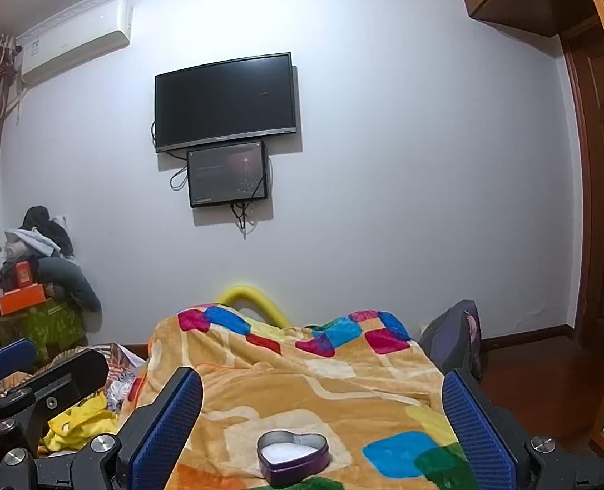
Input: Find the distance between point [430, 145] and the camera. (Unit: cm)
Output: 166
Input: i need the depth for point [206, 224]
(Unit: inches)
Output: 68
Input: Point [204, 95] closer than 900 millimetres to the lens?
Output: no
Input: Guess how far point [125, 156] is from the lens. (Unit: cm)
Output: 169
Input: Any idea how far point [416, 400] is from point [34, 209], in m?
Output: 2.24
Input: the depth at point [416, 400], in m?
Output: 0.62
